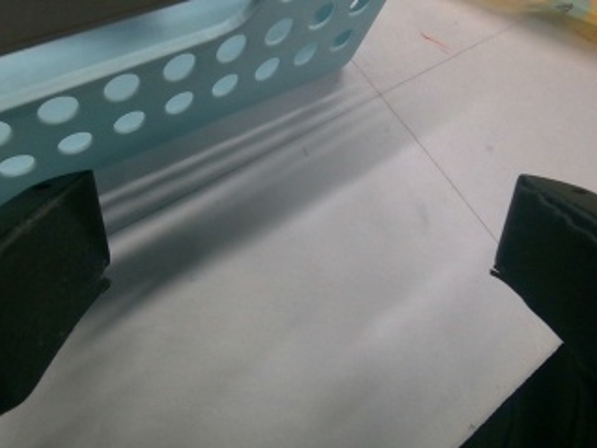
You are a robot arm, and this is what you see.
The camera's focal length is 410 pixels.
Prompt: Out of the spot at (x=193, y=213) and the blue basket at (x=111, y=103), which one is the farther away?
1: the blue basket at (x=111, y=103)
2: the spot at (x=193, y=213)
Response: 2: the spot at (x=193, y=213)

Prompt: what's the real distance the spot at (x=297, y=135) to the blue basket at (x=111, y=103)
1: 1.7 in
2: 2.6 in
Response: 2: 2.6 in

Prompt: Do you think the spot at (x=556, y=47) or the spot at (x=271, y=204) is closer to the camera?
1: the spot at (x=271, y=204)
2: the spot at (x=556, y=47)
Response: 1: the spot at (x=271, y=204)

